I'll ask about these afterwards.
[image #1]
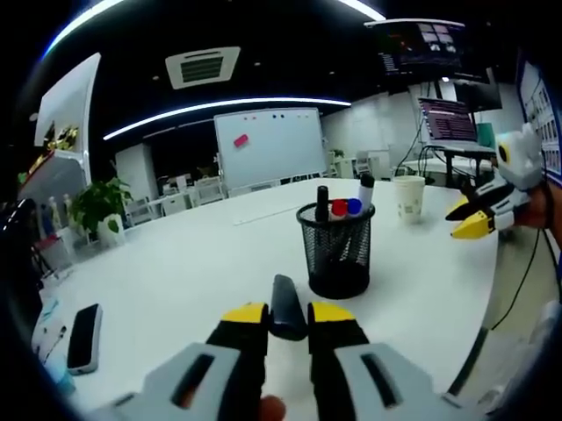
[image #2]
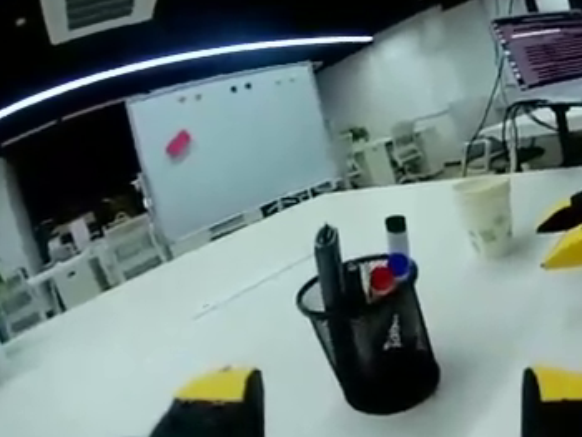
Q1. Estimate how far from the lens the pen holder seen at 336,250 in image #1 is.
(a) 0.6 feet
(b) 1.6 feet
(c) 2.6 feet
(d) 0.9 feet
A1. (a)

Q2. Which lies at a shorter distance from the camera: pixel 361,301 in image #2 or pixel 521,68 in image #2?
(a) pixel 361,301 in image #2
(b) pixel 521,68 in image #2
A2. (a)

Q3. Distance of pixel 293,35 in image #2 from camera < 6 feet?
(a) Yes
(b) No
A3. (b)

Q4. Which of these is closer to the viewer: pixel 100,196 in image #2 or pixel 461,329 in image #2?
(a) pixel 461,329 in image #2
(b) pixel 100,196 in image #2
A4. (a)

